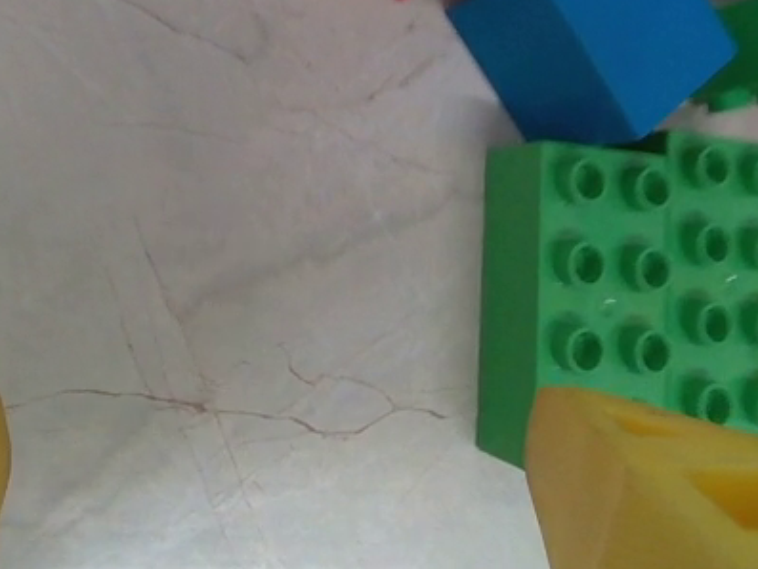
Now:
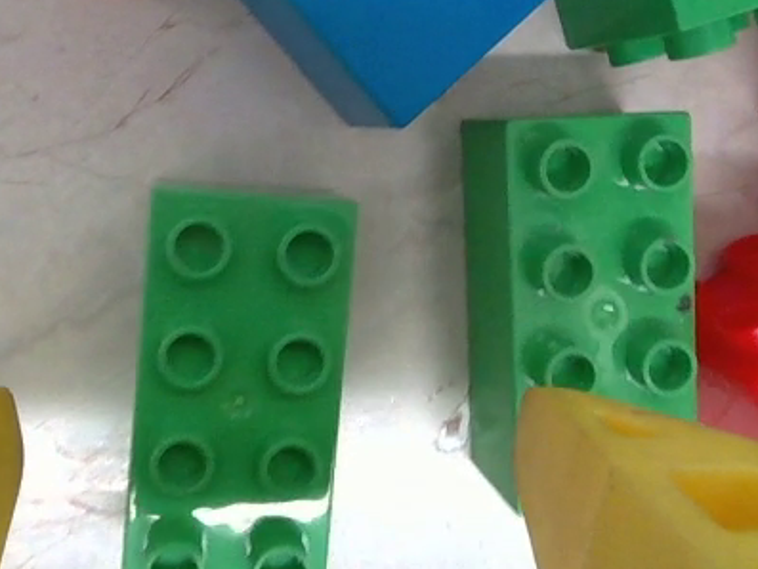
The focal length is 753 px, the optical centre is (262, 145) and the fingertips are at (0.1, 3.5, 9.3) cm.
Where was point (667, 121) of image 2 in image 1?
out of view
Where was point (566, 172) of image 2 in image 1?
[716, 168]
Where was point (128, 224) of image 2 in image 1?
[367, 180]
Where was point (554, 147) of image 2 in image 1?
[709, 149]
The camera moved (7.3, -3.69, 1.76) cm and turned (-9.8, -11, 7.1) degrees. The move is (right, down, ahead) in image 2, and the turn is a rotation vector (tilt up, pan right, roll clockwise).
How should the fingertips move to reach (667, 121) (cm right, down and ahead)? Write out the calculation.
Match in image 1: out of view, so can't triangulate
Depth by eye ≈ 11.8 cm
Right of the camera = (x - centre x) · depth / focal length = (667 - 262) · 11.8 / 753 = 6.3 cm
Down from the camera = (y - centre y) · depth / focal length = (121 - 145) · 11.8 / 753 = -0.4 cm
Offset = (right, down, depth) - fingertips = (6.3, -0.4, 11.8) - (0.1, 3.5, 9.3) = (6.2, -3.9, 2.5) cm
Between the fingers? no
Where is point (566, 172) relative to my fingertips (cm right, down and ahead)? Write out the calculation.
Match in image 1: (716, 168)
Lens distortion: small
With the camera's turn undone = (716, 168) rotated by (9.8, 11, -7.1) degrees = (943, -45)
Shift in x = 943 - 566 = 377 px
Pixels from centre = 943 - 262 = 681 px
Depth = (focal length · move right - pixels from centre · move ahead) / shift = (753 · 7.3 - 681 · 1.76) / 377 = (5496.9 - 1198.56) / 377 = 4298.34 / 377 = 11.4 cm
Right of the camera = (x - centre x) · depth / focal length = (566 - 262) · 11.4 / 753 = 4.6 cm
Down from the camera = (y - centre y) · depth / focal length = (172 - 145) · 11.4 / 753 = 0.4 cm
Offset = (right, down, depth) - fingertips = (4.6, 0.4, 11.4) - (0.1, 3.5, 9.3) = (4.5, -3.1, 2.1) cm
Between the fingers? no
